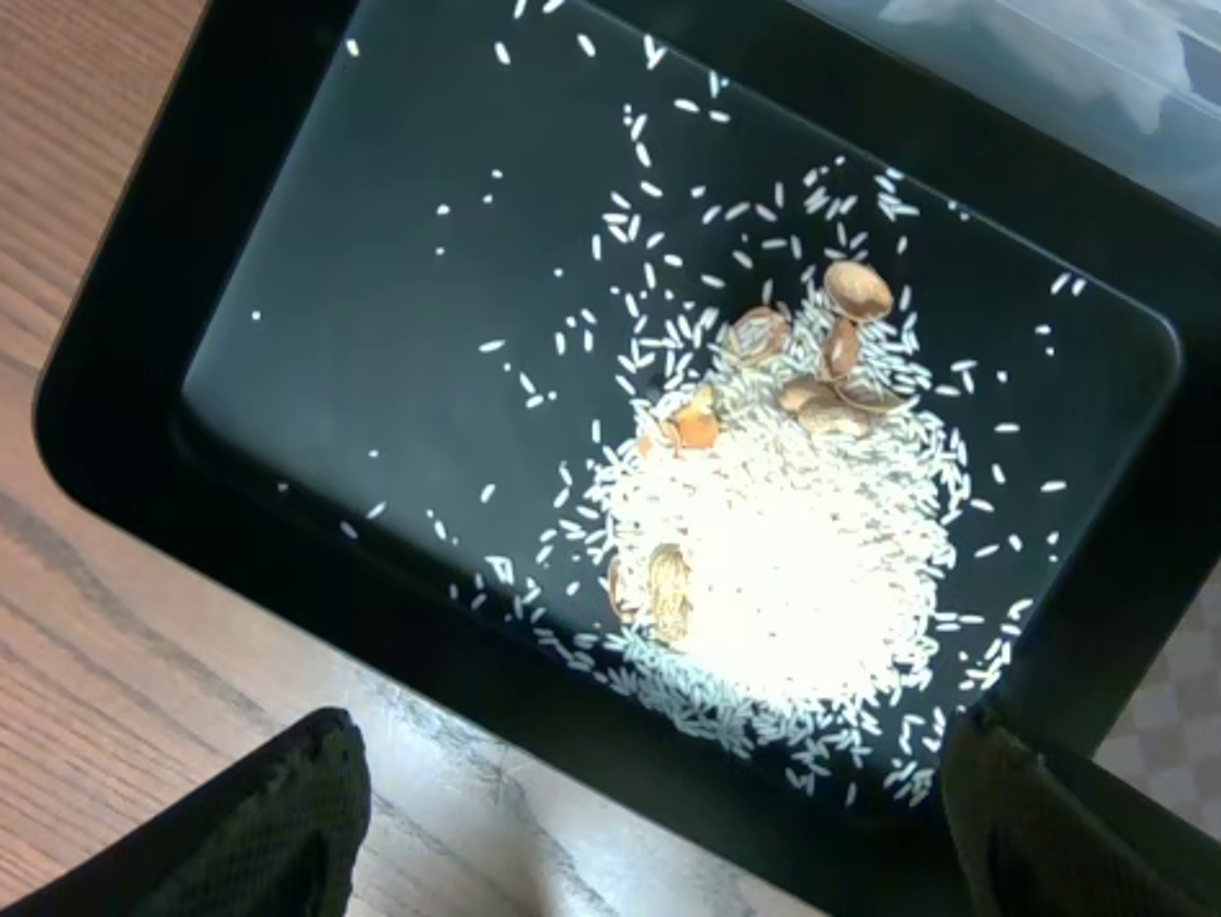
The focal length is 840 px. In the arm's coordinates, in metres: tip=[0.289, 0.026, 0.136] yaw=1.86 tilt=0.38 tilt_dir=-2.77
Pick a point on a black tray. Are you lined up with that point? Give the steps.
Black tray: pixel (233, 385)
Spot straight below the gripper: (661, 536)
Offset right in the picture: about -0.126 m
Offset up in the picture: about 0.042 m
Picture right, in the arm's axes = (cos(yaw), sin(yaw)) = (cos(1.86), sin(1.86)) = (-0.285, 0.958)
Picture up, in the arm's axes = (-sin(yaw), cos(yaw)) = (-0.958, -0.285)
Move = offset right * picture right + offset up * picture up = -0.126 * (-0.285, 0.958) + 0.042 * (-0.958, -0.285) = (-0.004, -0.133) m
New position = tip + move = (0.289, 0.026) + (-0.004, -0.133) = (0.285, -0.107) m
Length of the move = sqrt((-0.004)^2 + (-0.133)^2) = 0.133 m
Lined up (within 0.02 m)? 0.133 >= 0.02, so no
